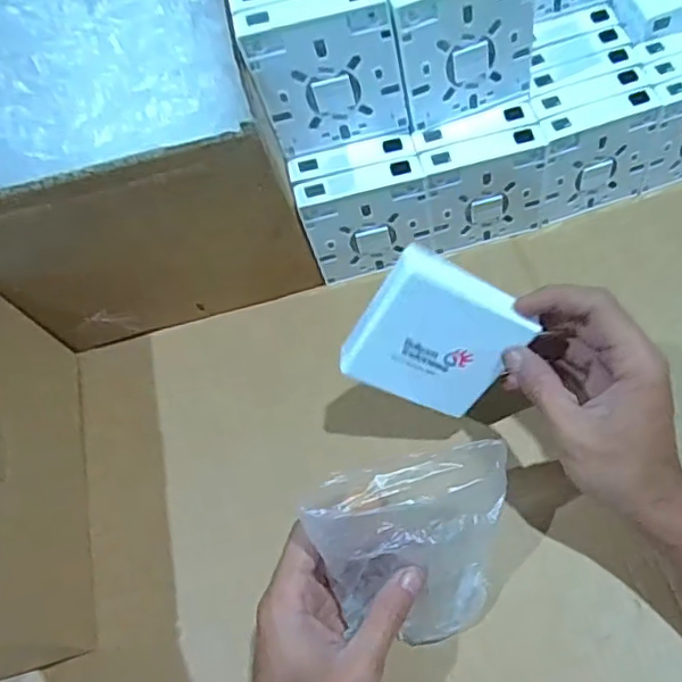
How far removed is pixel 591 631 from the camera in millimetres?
344

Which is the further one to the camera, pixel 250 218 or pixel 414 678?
pixel 250 218

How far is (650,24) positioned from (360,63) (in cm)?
21.6

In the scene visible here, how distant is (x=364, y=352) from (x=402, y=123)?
0.17 meters

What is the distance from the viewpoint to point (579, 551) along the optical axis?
0.37 m

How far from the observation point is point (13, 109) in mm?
427

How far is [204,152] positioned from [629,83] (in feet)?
0.95

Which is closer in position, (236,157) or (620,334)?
(620,334)

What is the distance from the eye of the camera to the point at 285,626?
1.027ft

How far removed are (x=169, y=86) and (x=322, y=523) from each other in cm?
31.0

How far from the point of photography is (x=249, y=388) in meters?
0.47

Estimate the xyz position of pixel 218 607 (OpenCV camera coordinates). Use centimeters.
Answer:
(-7.3, 17.1, 40.5)

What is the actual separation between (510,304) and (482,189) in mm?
135

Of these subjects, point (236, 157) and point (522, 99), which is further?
point (522, 99)

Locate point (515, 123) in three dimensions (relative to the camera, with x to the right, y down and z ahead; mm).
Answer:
(124, -146, 443)

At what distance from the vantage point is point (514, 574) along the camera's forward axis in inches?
14.57

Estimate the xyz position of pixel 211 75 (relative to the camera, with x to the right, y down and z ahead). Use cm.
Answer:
(-7.7, -17.2, 48.0)

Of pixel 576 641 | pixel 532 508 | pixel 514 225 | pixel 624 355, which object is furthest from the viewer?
pixel 514 225

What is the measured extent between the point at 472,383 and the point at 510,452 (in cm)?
7.1

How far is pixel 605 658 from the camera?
0.34 m

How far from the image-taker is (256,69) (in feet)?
1.34

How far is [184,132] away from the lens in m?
0.48

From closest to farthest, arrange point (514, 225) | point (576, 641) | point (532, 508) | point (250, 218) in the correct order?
point (576, 641) < point (532, 508) < point (250, 218) < point (514, 225)
